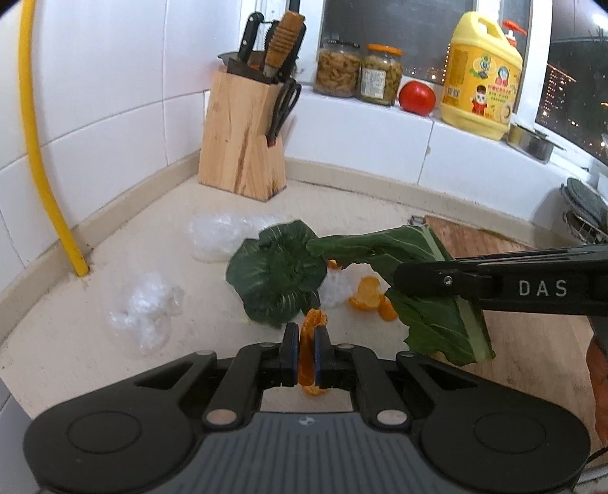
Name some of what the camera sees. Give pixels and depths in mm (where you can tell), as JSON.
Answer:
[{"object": "orange peel", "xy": [308, 351]}, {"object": "yellow jug", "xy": [481, 73], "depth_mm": 353}, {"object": "counter", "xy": [70, 344], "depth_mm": 216}]

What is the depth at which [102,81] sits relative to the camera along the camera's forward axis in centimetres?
28.0

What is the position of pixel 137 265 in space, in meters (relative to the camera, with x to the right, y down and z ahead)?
(-0.211, 0.021, 0.326)

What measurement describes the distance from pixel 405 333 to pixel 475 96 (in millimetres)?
403

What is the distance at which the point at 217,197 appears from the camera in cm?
48.1

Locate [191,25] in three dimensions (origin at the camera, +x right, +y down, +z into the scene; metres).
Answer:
(-0.207, -0.417, 0.395)

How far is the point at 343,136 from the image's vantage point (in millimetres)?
505

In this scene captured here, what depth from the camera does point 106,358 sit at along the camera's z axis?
215mm

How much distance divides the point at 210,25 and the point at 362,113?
1.190 ft

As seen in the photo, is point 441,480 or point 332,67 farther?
point 332,67

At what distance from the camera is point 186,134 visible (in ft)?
1.70

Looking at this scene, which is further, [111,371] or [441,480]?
[111,371]

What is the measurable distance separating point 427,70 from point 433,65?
1.7 centimetres

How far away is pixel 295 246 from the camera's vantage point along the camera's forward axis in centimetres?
28.1

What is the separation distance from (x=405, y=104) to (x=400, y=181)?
149 millimetres

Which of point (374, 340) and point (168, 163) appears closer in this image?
point (374, 340)

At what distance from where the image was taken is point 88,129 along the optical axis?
0.953ft

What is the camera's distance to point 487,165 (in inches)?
17.49
